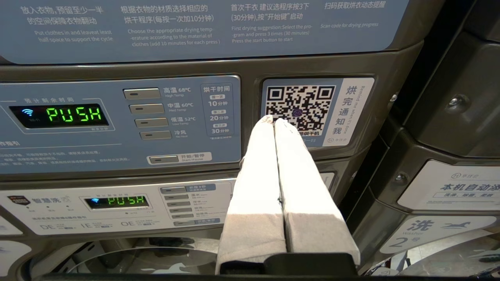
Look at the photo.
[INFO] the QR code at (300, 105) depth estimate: 9.2 in
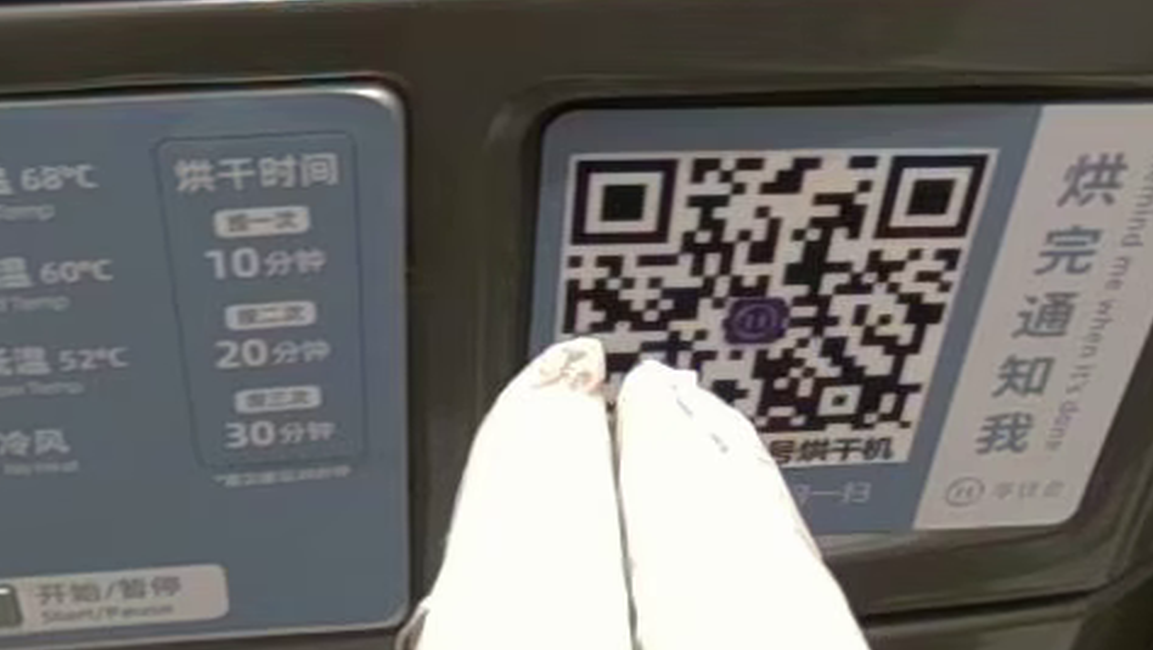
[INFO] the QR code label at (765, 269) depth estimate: 9.2 in
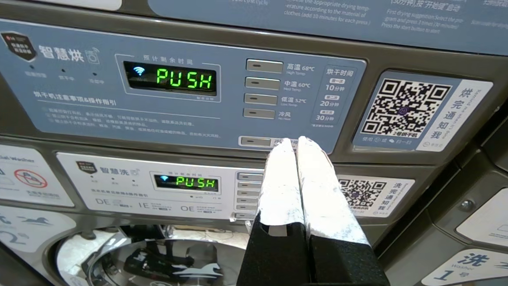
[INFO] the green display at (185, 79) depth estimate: 8.6 in
